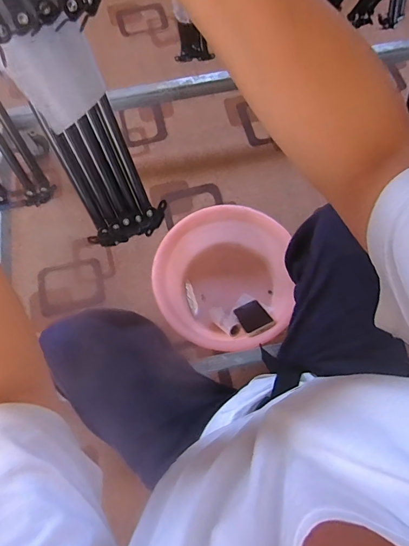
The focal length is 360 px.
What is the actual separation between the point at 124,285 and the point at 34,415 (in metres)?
0.770

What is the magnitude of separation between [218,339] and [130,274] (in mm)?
336

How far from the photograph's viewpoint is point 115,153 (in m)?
0.287

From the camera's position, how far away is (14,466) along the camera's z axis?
8.29 inches

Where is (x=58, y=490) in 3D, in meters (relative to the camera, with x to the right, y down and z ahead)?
(-0.085, 0.127, 0.211)

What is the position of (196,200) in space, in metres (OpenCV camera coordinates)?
(-0.026, -0.220, 1.105)

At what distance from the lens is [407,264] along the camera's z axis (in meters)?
0.209

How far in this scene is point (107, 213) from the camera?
0.305 m

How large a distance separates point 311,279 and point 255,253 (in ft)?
1.514

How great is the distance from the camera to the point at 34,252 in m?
1.039

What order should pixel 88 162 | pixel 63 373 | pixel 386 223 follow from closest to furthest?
pixel 386 223 → pixel 88 162 → pixel 63 373

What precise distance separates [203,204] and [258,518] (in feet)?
3.168

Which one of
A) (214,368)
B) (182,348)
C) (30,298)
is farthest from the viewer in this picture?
(30,298)

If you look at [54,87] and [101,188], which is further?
[101,188]

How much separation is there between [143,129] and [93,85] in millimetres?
1010

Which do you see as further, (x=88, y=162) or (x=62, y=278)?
(x=62, y=278)

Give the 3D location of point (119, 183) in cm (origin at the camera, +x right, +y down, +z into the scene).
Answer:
(-7.0, -7.3, 29.8)

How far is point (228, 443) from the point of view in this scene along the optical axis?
10.98 inches

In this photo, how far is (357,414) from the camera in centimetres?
22.8

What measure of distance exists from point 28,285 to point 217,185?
25.04 inches

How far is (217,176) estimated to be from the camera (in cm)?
113.3

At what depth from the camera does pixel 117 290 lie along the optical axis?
100.1 centimetres

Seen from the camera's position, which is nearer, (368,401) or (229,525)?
(229,525)
